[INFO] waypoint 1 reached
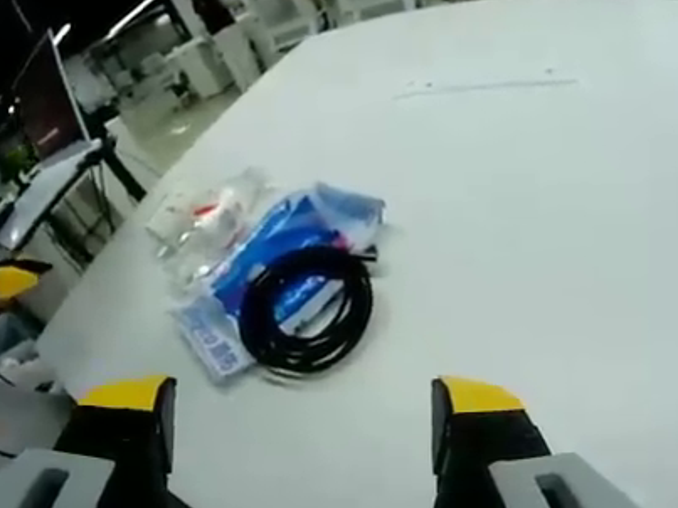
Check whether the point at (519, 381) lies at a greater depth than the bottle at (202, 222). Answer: No.
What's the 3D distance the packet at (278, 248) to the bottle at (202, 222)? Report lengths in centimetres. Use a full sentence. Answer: Between the packet at (278, 248) and the bottle at (202, 222), the distance is 10.6 centimeters.
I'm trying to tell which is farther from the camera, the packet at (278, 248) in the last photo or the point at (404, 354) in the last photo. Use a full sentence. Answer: Between the point at (404, 354) in the last photo and the packet at (278, 248) in the last photo, the one that lies farther from the camera is the packet at (278, 248) in the last photo.
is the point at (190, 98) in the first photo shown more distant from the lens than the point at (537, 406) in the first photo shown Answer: Yes.
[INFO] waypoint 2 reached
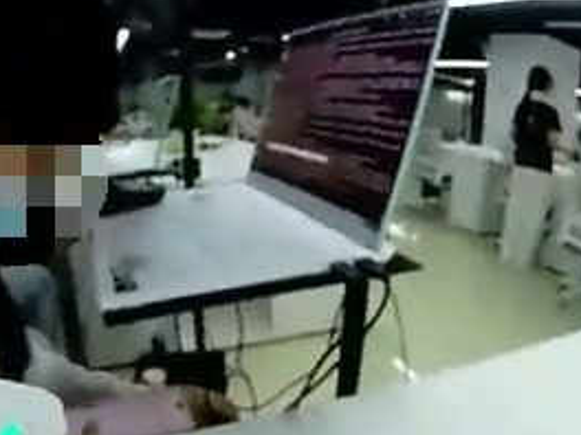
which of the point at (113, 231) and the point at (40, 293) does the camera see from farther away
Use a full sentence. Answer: Between the point at (113, 231) and the point at (40, 293), the more distant from the lens is the point at (40, 293).
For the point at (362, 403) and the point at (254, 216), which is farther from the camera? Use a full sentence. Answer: Of the point at (362, 403) and the point at (254, 216), the more remote from the camera is the point at (254, 216).
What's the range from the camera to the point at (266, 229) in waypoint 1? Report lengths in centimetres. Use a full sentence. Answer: The range from the camera to the point at (266, 229) in waypoint 1 is 35.8 centimeters.
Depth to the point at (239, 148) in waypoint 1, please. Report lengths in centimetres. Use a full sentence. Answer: The distance between the camera and the point at (239, 148) in waypoint 1 comes out to 59.6 centimeters.
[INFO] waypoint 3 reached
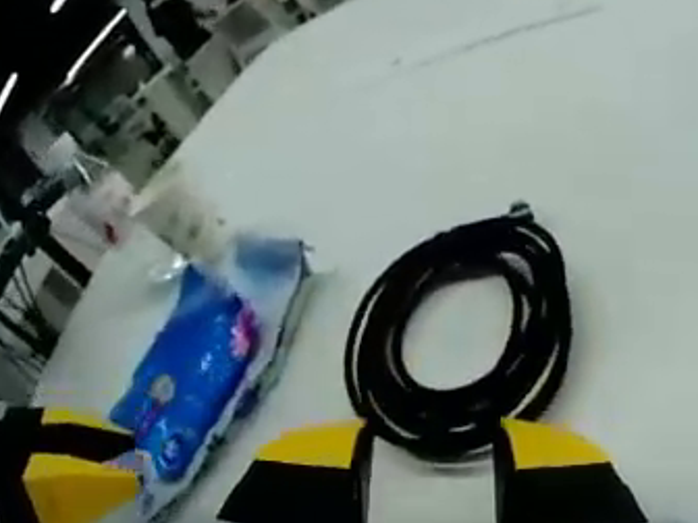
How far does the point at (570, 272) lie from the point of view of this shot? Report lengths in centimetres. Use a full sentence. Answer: From the viewpoint of this photo, the point at (570, 272) is 18.6 centimeters away.
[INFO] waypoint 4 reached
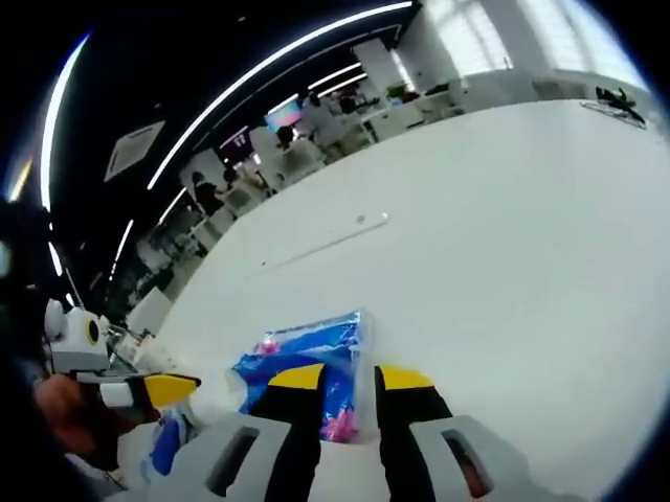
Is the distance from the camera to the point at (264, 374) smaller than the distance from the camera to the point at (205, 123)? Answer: Yes.
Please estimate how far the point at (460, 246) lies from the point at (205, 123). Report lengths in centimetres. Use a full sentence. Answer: distance from the point at (460, 246) to the point at (205, 123) is roughly 527.8 centimeters
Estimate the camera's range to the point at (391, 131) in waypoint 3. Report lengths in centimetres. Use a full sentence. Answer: The point at (391, 131) in waypoint 3 is at a depth of 36.5 centimeters.
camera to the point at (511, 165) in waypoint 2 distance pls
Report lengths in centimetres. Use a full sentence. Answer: The range from the camera to the point at (511, 165) in waypoint 2 is 353.3 centimeters.
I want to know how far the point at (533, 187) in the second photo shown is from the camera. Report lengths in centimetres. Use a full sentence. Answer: Looking through the camera, the point at (533, 187) in the second photo shown is about 310.2 centimeters away.
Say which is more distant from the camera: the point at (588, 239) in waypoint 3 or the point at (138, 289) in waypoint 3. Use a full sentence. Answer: Of the point at (588, 239) in waypoint 3 and the point at (138, 289) in waypoint 3, the one with the larger depth is the point at (138, 289) in waypoint 3.
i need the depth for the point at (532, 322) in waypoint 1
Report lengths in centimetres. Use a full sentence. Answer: Looking through the camera, the point at (532, 322) in waypoint 1 is about 22.5 centimeters away.
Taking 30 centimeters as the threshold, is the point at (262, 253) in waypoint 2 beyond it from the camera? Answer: Yes.
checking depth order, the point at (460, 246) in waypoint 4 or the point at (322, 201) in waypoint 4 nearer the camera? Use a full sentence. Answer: Between the point at (460, 246) in waypoint 4 and the point at (322, 201) in waypoint 4, the one more in the foreground is the point at (460, 246) in waypoint 4.
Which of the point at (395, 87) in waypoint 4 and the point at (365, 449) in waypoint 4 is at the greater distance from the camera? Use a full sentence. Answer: Of the pair the point at (395, 87) in waypoint 4 and the point at (365, 449) in waypoint 4, the one farther out is the point at (395, 87) in waypoint 4.
